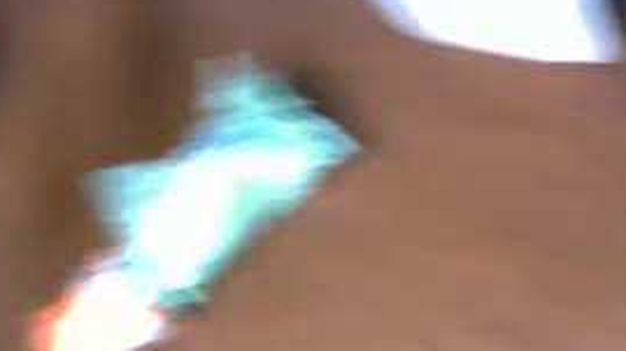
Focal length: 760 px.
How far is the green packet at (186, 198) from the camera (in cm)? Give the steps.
Real span ~ 11.9 cm
Edges: (124, 261), (295, 90)
Apparent span = sqrt((295 - 124)**2 + (261 - 90)**2) = 242 px
Distance = focal length * real span / apparent span = 760 * 11.9 / 242 = 37.4 cm
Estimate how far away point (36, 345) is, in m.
0.454
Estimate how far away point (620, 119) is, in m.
0.287
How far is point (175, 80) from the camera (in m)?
0.430
